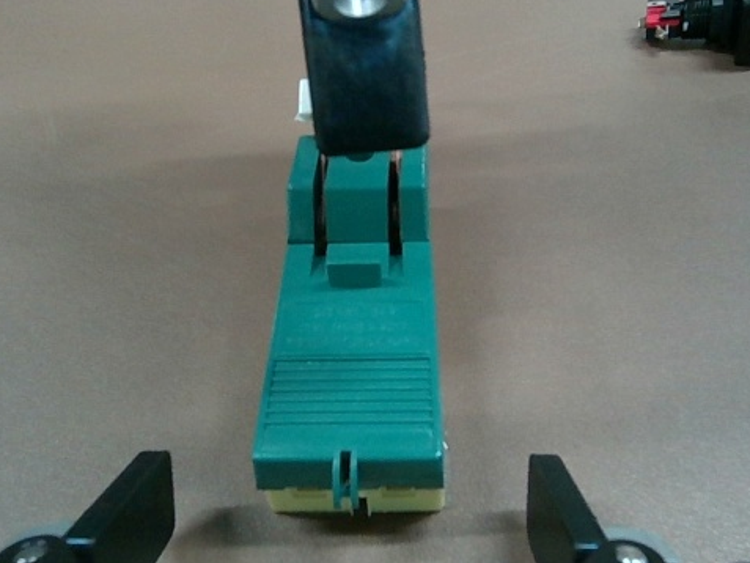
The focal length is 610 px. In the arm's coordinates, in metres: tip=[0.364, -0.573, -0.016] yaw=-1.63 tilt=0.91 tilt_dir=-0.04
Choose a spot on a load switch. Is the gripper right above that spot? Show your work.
Load switch: at (352, 346)
Spot straight below the gripper: (350, 488)
Gap right in the image ≈ 0.003 m
Gap up in the image ≈ 0.021 m
Image right, in the arm's axes = (cos(yaw), sin(yaw)) = (cos(-1.63), sin(-1.63)) = (-0.059, -0.998)
Image up, in the arm's axes = (-sin(yaw), cos(yaw)) = (0.998, -0.059)
Move = gap right × image right + gap up × image up = 0.003 × (-0.059, -0.998) + 0.021 × (0.998, -0.059) = (0.021, -0.004) m
New position = tip + move = (0.364, -0.573) + (0.021, -0.004) = (0.385, -0.577) m
Length of the move = √(0.021² + (-0.004)²) = 0.021 m
Lined up (within 0.02 m)? 0.021 ≥ 0.02, so no
